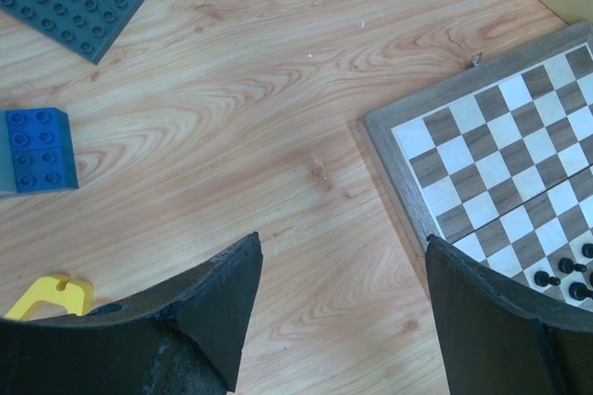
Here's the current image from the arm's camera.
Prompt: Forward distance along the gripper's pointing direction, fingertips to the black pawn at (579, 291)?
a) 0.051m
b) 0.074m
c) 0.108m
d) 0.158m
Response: b

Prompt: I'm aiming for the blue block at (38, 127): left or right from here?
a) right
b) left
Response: b

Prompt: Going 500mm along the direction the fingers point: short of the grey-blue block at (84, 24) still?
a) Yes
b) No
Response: b

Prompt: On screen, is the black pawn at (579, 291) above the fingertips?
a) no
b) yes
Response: a

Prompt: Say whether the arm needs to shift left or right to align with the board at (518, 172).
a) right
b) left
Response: a

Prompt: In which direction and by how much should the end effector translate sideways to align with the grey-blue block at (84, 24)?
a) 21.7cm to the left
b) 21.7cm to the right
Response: a

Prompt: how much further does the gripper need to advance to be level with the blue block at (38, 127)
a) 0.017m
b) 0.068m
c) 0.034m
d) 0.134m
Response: d

